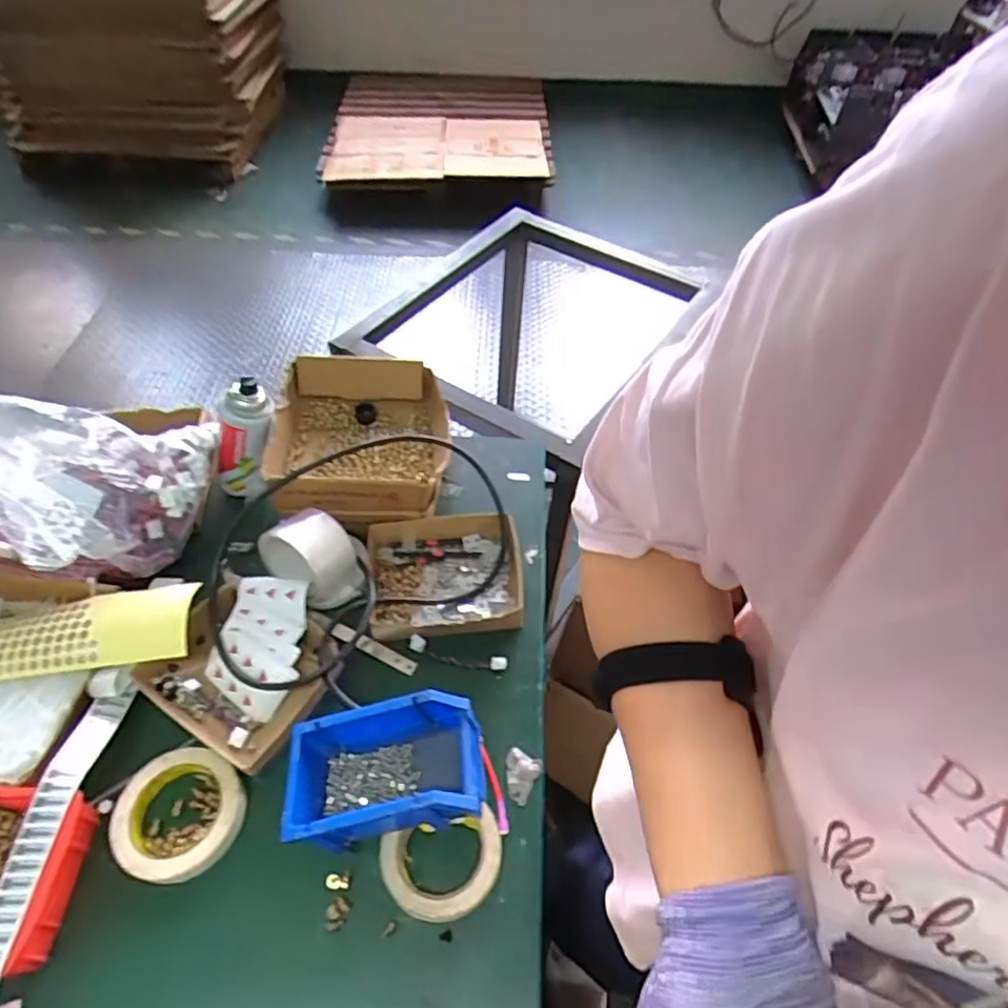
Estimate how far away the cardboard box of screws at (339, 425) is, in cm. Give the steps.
Endpoints: (264, 455), (449, 455)
Physical size ≈ 23.5 cm
Size in the image = 449 − 264 = 185 px
Focal length ≈ 620 px
Depth = focal length × physical size ÷ size in the image = 620 × 23.5 ÷ 185 = 78.8 cm
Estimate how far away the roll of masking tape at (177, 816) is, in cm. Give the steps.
Endpoints: (109, 816), (245, 816)
Physical size ≈ 12.6 cm
Size in the image = 245 − 109 = 136 px
Depth = focal length × physical size ÷ size in the image = 620 × 12.6 ÷ 136 = 57.4 cm
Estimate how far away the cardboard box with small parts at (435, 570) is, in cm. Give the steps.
Endpoints: (373, 576), (523, 576)
Physical size ≈ 17.7 cm
Size in the image = 523 − 373 = 150 px
Depth = focal length × physical size ÷ size in the image = 620 × 17.7 ÷ 150 = 73.2 cm
